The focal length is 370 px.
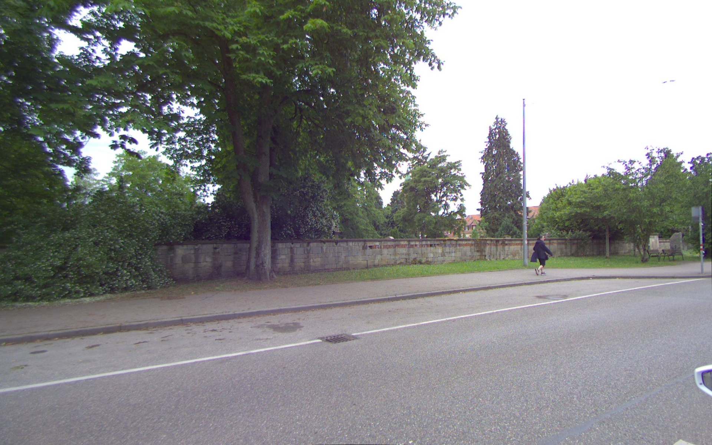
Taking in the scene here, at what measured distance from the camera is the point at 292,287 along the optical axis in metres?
10.5

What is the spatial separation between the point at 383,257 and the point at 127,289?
34.5ft

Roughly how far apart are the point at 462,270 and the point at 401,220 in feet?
145

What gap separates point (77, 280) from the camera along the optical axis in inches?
361

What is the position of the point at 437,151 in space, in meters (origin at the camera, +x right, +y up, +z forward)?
(12.05, 10.84, 55.53)

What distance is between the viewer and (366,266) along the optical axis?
51.1ft

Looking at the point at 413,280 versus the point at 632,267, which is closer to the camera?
the point at 413,280

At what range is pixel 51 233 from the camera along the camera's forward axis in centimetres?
915

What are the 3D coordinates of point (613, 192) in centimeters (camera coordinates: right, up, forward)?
(1463, 181, 2100)

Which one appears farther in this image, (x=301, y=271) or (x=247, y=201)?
(x=301, y=271)

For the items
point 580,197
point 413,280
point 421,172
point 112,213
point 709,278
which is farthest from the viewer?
point 421,172

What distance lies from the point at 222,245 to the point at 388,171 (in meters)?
6.82

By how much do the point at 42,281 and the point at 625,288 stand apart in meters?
15.7

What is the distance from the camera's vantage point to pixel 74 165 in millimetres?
14087

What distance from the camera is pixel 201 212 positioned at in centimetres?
1541

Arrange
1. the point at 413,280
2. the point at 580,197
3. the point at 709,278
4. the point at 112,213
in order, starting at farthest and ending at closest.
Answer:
the point at 580,197
the point at 709,278
the point at 413,280
the point at 112,213

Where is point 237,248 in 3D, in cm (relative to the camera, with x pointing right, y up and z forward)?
(-460, -85, 1380)

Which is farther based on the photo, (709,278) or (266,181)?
(709,278)

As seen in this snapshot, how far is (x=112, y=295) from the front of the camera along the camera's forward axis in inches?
359

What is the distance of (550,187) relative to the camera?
111 feet

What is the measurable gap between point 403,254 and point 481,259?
5128 mm

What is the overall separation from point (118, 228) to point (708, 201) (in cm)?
3502

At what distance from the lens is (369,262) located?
1687 cm
